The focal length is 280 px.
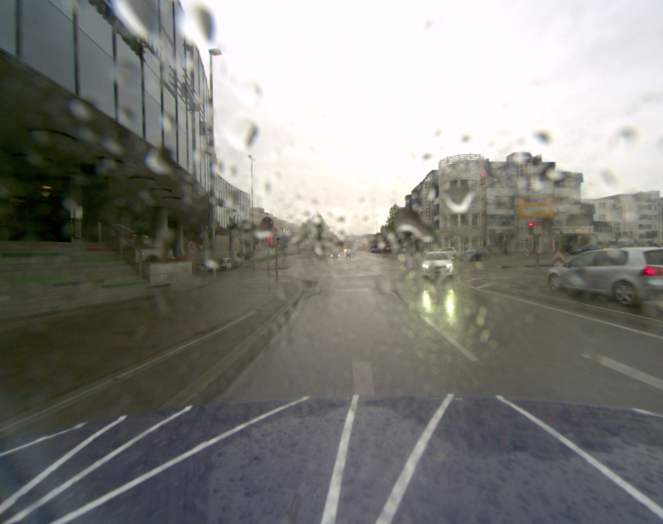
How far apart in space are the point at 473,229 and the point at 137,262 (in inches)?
1891

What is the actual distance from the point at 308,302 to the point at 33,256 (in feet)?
27.7

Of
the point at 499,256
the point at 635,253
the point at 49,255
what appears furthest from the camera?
the point at 499,256

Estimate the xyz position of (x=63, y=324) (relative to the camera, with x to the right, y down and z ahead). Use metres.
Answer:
(-6.12, 1.42, 7.12)

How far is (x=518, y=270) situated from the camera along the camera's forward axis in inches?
604

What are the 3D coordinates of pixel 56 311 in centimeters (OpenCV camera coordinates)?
(-688, 125, 782)

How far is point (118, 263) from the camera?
1103cm

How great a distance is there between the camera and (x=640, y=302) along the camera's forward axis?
5.91 m

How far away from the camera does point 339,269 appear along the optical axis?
2498cm

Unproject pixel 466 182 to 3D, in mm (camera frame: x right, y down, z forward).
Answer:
(24989, -14564, 48621)

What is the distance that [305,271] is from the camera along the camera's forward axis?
2474 centimetres

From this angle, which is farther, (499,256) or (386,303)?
(499,256)

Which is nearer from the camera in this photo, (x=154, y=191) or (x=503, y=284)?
(x=503, y=284)

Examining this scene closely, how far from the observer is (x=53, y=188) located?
15.3 m

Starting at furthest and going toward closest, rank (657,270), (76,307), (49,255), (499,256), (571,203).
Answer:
(571,203) > (499,256) > (49,255) > (76,307) > (657,270)

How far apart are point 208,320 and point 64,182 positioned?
1207cm

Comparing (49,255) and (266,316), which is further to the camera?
(49,255)

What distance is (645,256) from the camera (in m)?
5.96

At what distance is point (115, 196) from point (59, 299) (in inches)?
459

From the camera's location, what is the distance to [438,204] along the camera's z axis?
5769 cm

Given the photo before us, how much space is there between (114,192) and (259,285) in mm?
9437

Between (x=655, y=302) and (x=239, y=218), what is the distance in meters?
47.6

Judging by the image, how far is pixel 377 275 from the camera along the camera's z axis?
57.7ft
